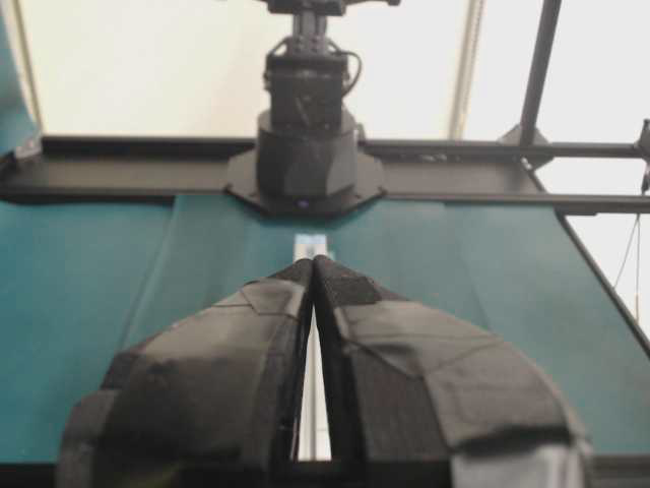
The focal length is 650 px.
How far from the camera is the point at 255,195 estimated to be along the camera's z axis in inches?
31.18

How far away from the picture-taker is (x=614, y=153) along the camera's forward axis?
976mm

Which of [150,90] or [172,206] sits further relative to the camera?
[150,90]

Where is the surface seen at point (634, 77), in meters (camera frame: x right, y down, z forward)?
(0.708, -0.357, 1.417)

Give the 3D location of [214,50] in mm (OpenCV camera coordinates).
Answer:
(-218, -420, 1432)

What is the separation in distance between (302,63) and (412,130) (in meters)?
0.93

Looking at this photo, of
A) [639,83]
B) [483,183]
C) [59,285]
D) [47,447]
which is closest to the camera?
[47,447]

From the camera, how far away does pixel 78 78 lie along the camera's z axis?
1.49 m

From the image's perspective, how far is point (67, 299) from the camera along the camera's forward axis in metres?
0.63

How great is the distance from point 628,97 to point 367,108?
0.59m

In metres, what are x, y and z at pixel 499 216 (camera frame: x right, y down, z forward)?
(0.226, -0.029, 0.787)

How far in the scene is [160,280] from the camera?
0.65m

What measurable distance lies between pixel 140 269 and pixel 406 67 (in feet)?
3.29

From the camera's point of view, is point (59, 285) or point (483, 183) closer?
point (59, 285)

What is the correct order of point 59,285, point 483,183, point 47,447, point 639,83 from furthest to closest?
point 639,83, point 483,183, point 59,285, point 47,447

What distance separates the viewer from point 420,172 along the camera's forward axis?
2.996 ft

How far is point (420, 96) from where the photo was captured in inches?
59.89

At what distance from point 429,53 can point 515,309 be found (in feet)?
3.23

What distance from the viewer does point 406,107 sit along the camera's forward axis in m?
1.54

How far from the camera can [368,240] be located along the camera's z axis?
72.7cm

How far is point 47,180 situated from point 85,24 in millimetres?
694

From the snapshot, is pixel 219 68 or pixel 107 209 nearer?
pixel 107 209

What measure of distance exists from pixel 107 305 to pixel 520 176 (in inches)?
23.15
